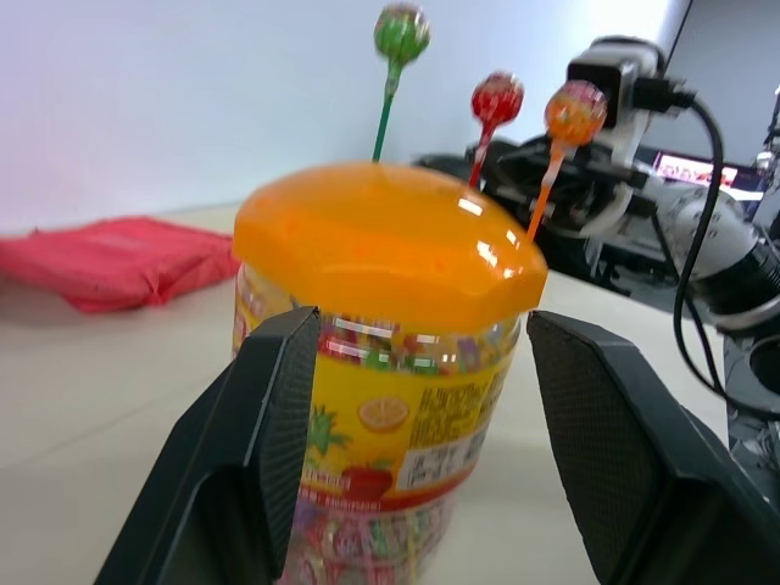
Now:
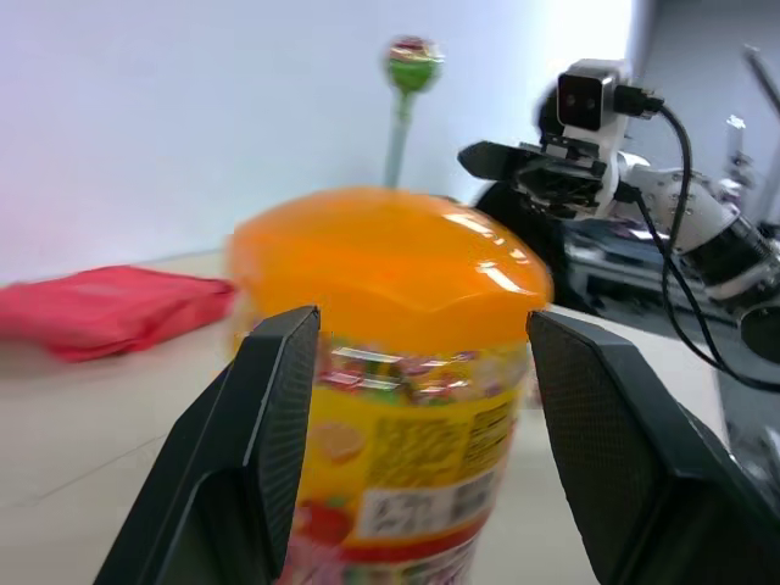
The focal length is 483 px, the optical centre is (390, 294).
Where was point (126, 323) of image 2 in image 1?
[143, 278]
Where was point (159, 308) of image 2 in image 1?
[175, 264]
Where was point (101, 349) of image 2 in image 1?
[120, 302]
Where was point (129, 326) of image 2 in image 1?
[146, 281]
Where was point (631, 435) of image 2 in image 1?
on the gripper
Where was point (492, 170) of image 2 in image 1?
moved
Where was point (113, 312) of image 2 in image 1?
[131, 266]
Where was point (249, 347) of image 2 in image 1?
on the gripper
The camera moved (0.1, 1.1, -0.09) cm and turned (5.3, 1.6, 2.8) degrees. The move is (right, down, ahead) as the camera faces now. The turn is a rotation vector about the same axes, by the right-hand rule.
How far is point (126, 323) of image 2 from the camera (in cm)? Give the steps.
Same point in image 1: (143, 278)
Lens distortion: small
Corrected for the turn = (143, 278) rotated by (-5.3, -1.6, -2.8) degrees = (126, 335)
Disparity in y = 335 - 323 = 12 px
Pixels from centre = 335 - 294 = 41 px
Depth = (focal length * move down - pixels from centre * move ahead) / disparity = (483 * 1.1 - 41 * (-0.09)) / 12 = (531.3 - (-3.69)) / 12 = 534.99 / 12 = 44.6 cm
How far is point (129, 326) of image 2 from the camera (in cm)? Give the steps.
Same point in image 1: (146, 281)
Lens distortion: small
Corrected for the turn = (146, 281) rotated by (-5.3, -1.6, -2.8) degrees = (129, 338)
Disparity in y = 338 - 326 = 12 px
Pixels from centre = 338 - 294 = 44 px
Depth = (focal length * move down - pixels from centre * move ahead) / disparity = (483 * 1.1 - 44 * (-0.09)) / 12 = (531.3 - (-3.96)) / 12 = 535.26 / 12 = 44.6 cm
